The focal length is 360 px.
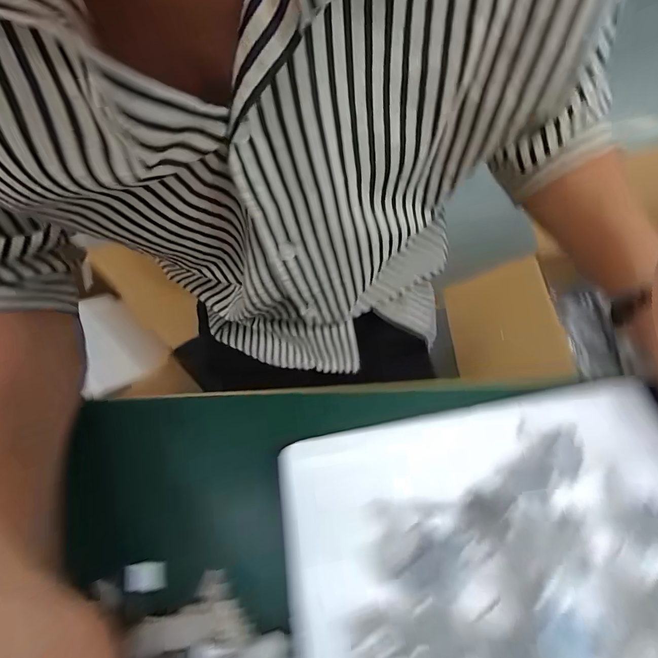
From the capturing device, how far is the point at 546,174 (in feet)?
1.000

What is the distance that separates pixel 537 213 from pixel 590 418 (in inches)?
7.60

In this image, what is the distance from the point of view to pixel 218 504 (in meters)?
0.460

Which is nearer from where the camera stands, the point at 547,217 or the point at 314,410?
the point at 547,217

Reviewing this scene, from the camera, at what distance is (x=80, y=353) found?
0.990 ft

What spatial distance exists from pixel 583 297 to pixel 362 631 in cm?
94.3

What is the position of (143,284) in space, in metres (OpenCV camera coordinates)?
(-0.461, -0.110, 0.886)

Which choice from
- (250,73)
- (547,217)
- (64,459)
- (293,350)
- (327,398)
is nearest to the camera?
(250,73)

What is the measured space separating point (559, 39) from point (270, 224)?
0.207 meters

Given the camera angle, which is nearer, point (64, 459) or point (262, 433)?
point (64, 459)

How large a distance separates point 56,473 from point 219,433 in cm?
26.8

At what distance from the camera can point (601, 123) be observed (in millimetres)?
293

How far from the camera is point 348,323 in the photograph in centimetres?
42.2

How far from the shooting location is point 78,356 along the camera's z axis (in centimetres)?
29.9

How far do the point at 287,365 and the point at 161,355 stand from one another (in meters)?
0.537

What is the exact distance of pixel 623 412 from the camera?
263 millimetres

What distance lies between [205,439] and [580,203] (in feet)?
1.604

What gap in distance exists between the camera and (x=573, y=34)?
0.689ft

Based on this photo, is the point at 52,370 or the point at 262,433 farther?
the point at 262,433

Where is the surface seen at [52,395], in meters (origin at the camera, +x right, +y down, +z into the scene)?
(-0.204, 0.049, 0.263)

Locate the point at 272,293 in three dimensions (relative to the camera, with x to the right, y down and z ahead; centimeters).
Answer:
(-4.9, -3.1, 30.7)

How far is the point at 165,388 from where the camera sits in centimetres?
83.7

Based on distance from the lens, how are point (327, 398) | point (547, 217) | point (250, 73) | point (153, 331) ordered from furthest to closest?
point (153, 331) → point (327, 398) → point (547, 217) → point (250, 73)
